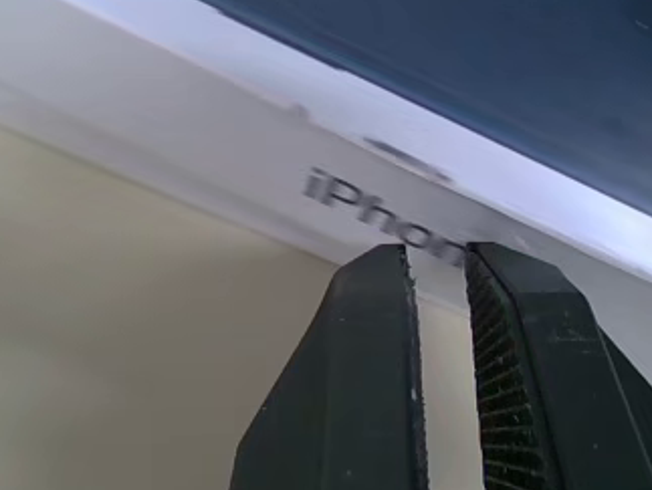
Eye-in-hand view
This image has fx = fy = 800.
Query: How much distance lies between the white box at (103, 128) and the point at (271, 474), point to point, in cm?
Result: 6.2
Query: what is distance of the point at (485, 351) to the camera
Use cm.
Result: 8.1
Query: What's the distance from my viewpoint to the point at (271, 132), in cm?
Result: 9.4
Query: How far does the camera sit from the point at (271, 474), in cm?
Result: 6.3
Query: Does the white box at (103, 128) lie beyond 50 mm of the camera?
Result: yes
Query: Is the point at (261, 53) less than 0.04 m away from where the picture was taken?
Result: no
